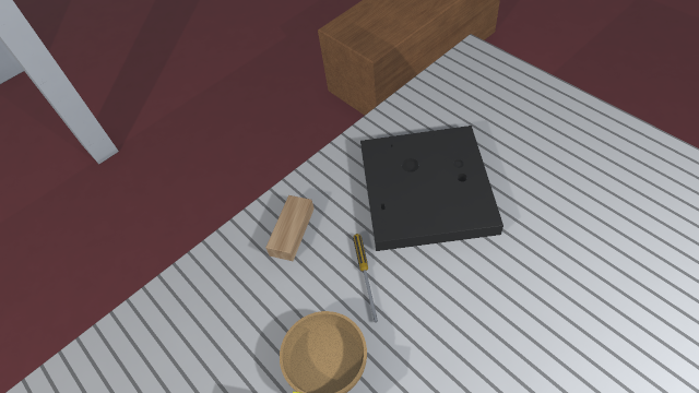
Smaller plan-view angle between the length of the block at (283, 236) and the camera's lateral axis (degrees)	73
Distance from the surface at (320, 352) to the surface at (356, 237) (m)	0.18
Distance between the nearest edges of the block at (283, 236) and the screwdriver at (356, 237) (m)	0.08
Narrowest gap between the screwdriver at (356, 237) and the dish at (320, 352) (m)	0.03
